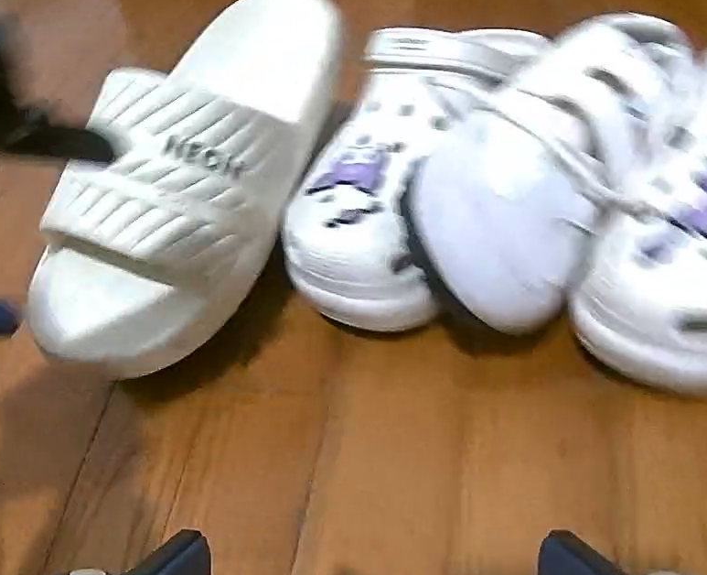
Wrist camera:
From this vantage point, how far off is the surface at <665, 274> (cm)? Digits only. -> 25.6
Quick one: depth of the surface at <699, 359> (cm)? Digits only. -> 25.2
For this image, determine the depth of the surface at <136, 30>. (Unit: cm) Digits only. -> 89.5
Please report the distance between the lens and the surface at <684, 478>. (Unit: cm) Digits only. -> 25.9
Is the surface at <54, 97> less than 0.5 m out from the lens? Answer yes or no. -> no
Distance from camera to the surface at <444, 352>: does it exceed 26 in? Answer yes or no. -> no
